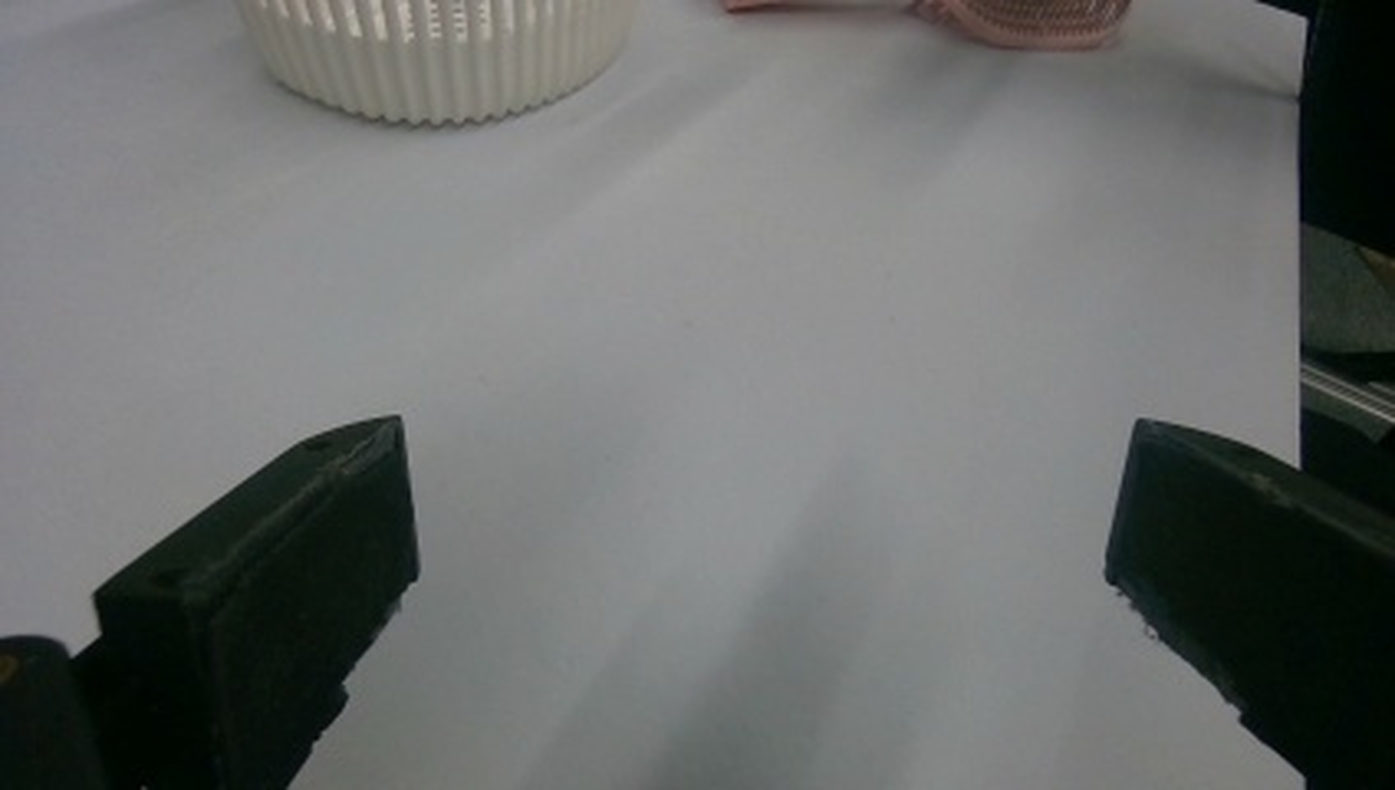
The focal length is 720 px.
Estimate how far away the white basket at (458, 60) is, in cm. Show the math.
Real size: about 11.9 cm
Edges: (264, 62), (610, 62)
Apparent size = 610 - 264 = 346 px
Distance = focal length * real size / apparent size = 720 * 11.9 / 346 = 24.8 cm
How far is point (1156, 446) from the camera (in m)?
0.080
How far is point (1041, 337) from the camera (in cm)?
22.9
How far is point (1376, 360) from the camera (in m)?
1.208
